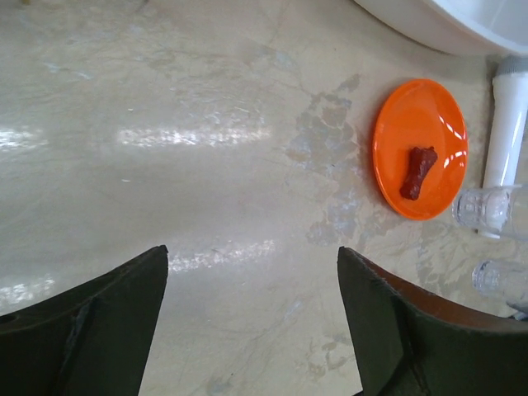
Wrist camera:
Q1. Would lining up on the orange plate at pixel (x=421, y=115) mean heading right? Write 1 for yes and 0 for no.
A1. 1

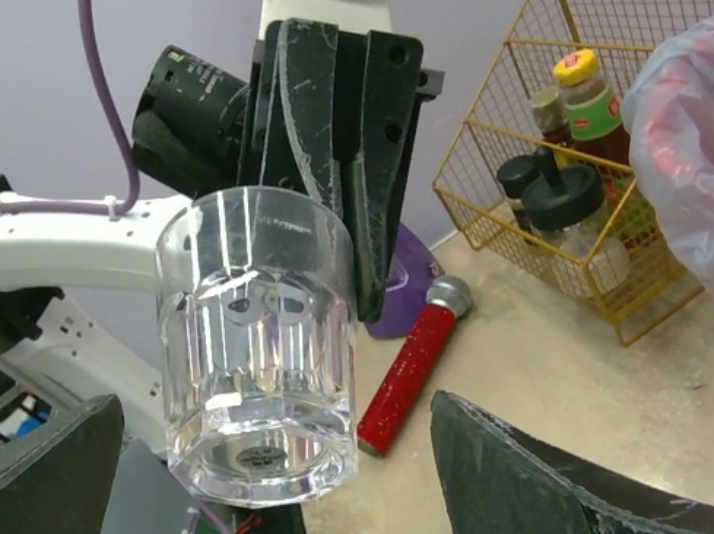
Q2. Would lining up on the plastic bag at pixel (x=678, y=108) mean heading right? Write 1 for yes and 0 for no.
A2. 1

